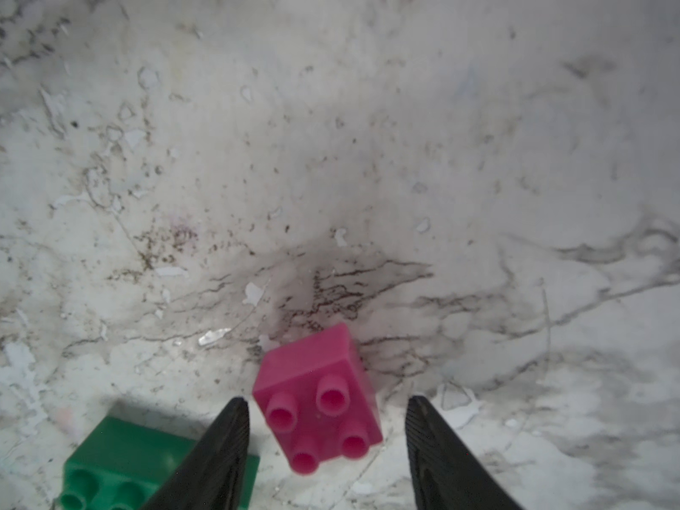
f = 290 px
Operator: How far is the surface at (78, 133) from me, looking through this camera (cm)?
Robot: about 8.0 centimetres
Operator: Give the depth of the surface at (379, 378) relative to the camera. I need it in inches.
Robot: about 4.2 inches
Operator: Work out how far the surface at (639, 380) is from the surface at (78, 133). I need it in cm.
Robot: about 20.2 centimetres
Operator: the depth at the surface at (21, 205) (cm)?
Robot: about 8.4 centimetres
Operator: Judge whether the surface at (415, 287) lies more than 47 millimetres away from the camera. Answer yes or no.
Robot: yes
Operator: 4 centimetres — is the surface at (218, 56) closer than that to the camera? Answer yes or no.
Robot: no
